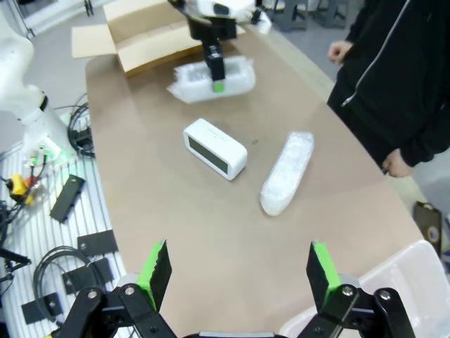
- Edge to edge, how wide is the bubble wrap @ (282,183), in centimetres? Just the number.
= 5.4
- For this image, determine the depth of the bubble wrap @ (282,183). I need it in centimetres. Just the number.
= 43.2
